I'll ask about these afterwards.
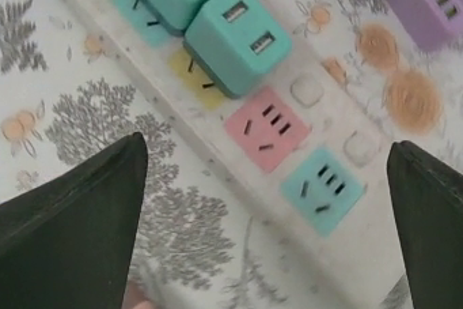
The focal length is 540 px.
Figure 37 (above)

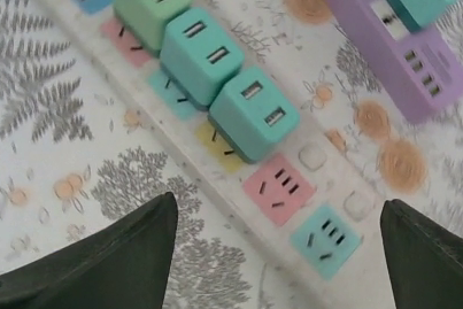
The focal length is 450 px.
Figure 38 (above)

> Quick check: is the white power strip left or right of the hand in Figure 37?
right
